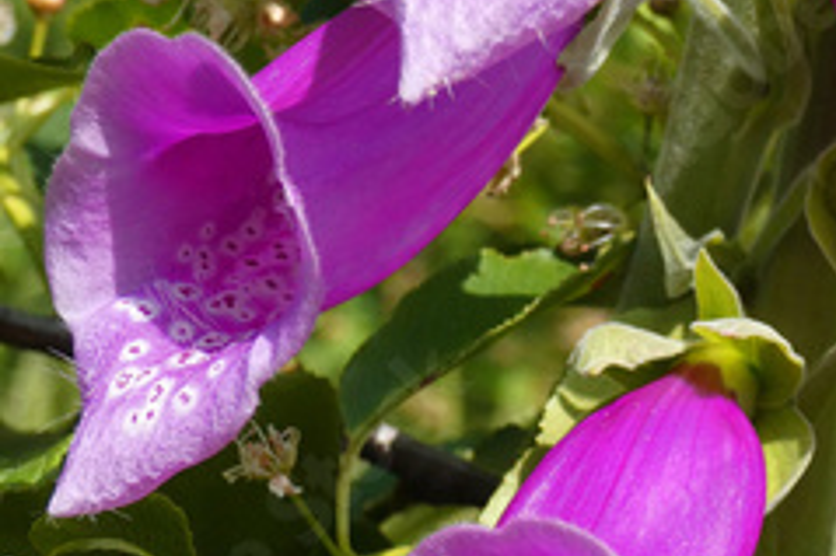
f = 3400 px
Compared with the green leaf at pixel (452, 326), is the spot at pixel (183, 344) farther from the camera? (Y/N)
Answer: N
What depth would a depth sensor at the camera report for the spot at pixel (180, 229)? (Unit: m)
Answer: 0.237
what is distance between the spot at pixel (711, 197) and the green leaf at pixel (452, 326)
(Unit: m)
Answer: 0.027
